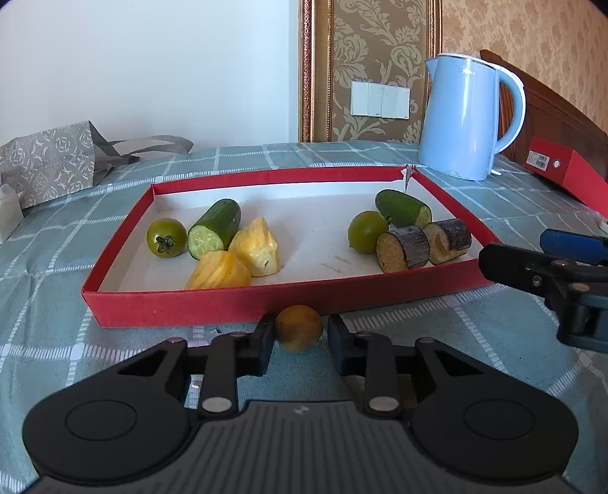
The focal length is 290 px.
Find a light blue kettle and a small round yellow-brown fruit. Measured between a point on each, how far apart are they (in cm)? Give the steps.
Light blue kettle: at (466, 118), depth ≈ 39.8 cm
Small round yellow-brown fruit: at (299, 331), depth ≈ 13.9 cm
Difference in the image plane ≈ 40.2 cm
Depth difference = 39.8 - 13.9 = 25.9 cm
Total distance = sqrt(difference in the image plane^2 + depth difference^2) = sqrt(40.2^2 + 25.9^2) = 47.8 cm
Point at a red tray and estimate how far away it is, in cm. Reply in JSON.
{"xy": [228, 304], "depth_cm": 15.6}
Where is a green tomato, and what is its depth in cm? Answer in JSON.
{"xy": [166, 238], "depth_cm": 20.6}
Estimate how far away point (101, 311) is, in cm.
14.7
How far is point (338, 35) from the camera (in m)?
0.52
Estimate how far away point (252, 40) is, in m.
0.56
